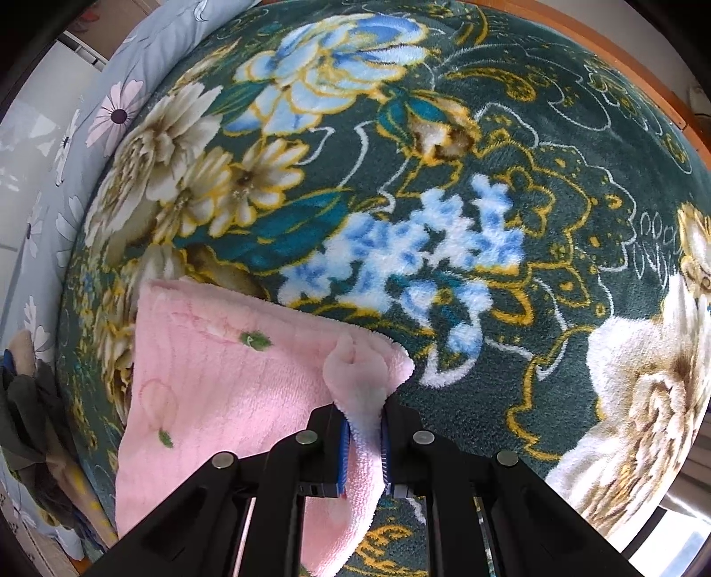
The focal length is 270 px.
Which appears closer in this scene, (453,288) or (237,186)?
(453,288)

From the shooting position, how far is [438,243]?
126mm

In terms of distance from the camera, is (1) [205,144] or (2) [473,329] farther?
(1) [205,144]

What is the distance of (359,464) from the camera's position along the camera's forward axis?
97 millimetres

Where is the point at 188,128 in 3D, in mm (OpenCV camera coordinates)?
(-167, -177, 184)

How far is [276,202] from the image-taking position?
0.15 metres

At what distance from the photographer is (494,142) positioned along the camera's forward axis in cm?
12.1

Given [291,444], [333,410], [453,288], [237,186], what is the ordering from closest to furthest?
[291,444]
[333,410]
[453,288]
[237,186]

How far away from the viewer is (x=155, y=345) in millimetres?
138

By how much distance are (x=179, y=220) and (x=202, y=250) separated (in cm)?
4.5

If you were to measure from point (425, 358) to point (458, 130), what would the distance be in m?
0.13

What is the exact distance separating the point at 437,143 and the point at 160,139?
0.937 feet

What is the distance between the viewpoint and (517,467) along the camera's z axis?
0.194 ft

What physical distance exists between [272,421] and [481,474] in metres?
0.10

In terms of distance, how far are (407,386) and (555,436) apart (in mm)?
85

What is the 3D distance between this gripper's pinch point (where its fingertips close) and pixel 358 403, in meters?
0.03

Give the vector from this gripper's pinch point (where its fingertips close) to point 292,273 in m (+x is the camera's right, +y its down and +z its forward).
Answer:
(-0.037, -0.056, 0.015)

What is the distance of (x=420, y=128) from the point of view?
13.3 cm

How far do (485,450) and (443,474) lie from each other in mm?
68

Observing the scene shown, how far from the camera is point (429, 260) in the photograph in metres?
0.13

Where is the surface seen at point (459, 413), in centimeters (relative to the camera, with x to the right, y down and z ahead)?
(4.7, 4.9, 11.6)

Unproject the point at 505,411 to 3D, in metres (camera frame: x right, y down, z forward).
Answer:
(0.069, 0.049, 0.110)

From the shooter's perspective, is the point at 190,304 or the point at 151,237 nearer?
the point at 190,304

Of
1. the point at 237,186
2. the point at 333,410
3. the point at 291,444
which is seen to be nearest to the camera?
the point at 291,444

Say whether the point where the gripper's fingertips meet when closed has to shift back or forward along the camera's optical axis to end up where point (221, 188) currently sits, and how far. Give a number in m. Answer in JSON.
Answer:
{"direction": "forward", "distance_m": 0.034}

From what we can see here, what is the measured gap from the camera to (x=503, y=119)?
0.12 meters

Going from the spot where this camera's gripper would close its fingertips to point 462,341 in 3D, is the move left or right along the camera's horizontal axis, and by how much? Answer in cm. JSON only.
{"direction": "right", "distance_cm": 4.6}
